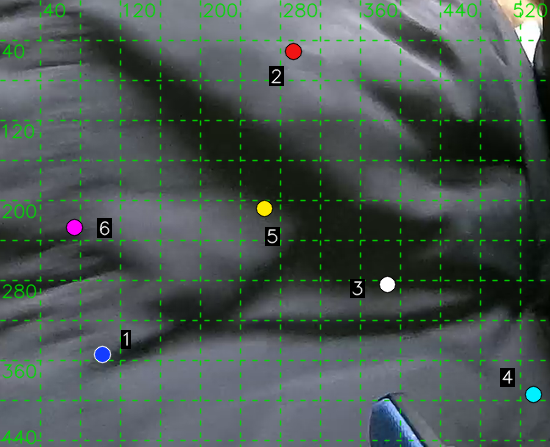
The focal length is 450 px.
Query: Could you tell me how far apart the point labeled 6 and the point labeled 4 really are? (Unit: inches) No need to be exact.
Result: about 8 inches
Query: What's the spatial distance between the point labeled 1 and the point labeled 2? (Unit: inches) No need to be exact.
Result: about 5 inches
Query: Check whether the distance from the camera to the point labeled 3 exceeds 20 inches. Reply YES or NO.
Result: NO
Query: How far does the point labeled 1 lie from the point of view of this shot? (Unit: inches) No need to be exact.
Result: about 5 inches
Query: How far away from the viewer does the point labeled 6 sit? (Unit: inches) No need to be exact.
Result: about 5 inches
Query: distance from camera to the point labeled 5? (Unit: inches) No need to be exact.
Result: about 6 inches
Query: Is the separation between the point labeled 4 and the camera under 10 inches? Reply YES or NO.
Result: YES
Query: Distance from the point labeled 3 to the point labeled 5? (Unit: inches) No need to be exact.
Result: about 2 inches
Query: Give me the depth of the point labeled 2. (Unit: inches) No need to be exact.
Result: about 6 inches
